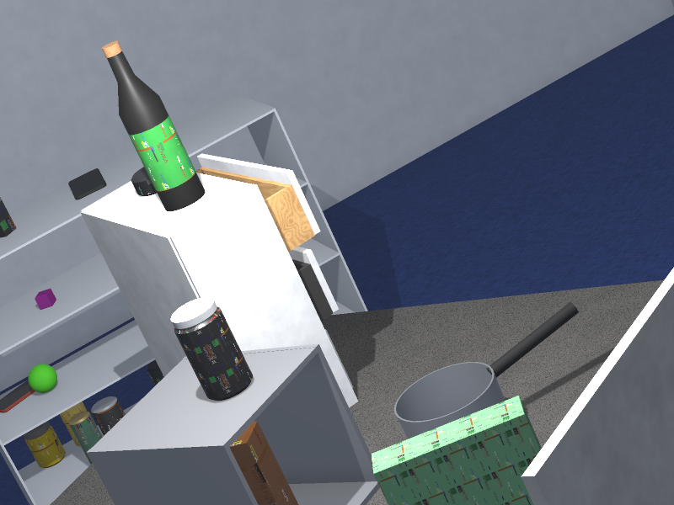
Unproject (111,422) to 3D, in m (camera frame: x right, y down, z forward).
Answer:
(-0.515, 0.388, 4.126)

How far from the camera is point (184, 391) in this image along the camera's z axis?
2.832m

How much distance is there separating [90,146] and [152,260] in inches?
115.24

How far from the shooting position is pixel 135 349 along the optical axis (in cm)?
417.3

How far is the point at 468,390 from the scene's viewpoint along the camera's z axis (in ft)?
9.637

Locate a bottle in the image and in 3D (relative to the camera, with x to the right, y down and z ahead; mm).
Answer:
(153,135), at (-308, -196, 3036)

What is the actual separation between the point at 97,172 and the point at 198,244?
48.62 inches

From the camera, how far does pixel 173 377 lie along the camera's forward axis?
9.528 feet

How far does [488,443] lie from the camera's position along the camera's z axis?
254.7 centimetres

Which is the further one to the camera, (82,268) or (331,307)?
(82,268)

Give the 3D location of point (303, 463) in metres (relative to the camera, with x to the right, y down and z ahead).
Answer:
(-0.054, 0.343, 2.935)

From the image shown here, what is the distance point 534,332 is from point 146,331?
2.763ft

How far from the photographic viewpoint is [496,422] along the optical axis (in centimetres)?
254.2

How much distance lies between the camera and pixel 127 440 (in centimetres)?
275.2

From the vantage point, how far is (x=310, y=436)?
113.84 inches

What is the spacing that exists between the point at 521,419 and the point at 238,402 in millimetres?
443

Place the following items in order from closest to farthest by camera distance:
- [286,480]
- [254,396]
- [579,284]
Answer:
[254,396] → [286,480] → [579,284]

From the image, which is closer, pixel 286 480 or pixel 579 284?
pixel 286 480
